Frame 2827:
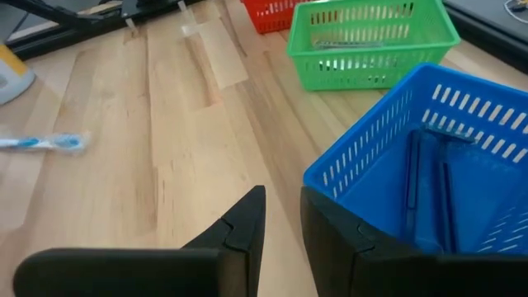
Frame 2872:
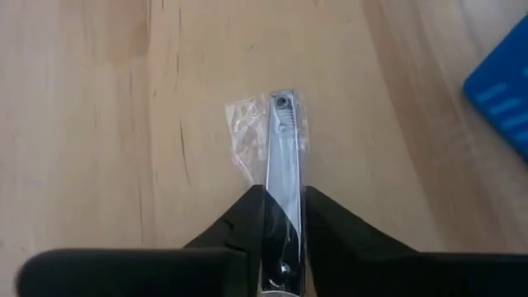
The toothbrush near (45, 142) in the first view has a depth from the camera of 0.330 metres.
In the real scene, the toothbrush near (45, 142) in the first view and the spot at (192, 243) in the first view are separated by 0.370 metres, point to point.
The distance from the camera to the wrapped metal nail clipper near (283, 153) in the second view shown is 0.098 metres.
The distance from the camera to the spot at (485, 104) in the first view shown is 0.200 metres.
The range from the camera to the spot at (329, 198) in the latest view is 0.092 metres.
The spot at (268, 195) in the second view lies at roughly 0.094 metres from the camera.
